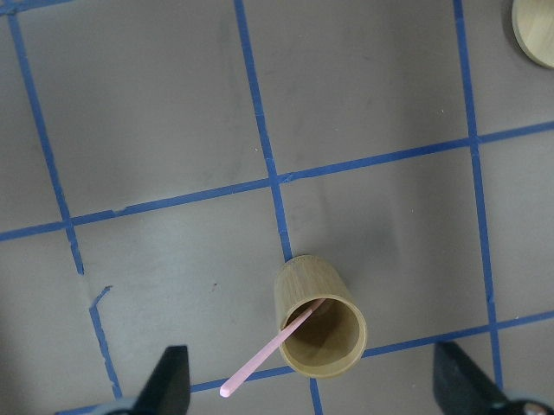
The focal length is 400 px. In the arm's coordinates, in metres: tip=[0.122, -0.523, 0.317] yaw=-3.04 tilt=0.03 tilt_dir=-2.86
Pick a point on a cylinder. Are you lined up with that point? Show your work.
Cylinder: at (325, 346)
Where the gripper would land: (281, 227)
Error right in the image: about 0.041 m
Error up in the image: about -0.114 m
Image right, in the arm's axes = (cos(yaw), sin(yaw)) = (cos(-3.04), sin(-3.04)) = (-0.995, -0.101)
Image up, in the arm's axes = (-sin(yaw), cos(yaw)) = (0.101, -0.995)
Move = error right * image right + error up * image up = 0.041 * (-0.995, -0.101) + (-0.114) * (0.101, -0.995) = (-0.052, 0.109) m
Target = tip + move = (0.122, -0.523) + (-0.052, 0.109) = (0.070, -0.414) m
Distance to move = sqrt((-0.052)^2 + 0.109^2) = 0.121 m
Lined up (within 0.02 m)? 0.121 >= 0.02, so no
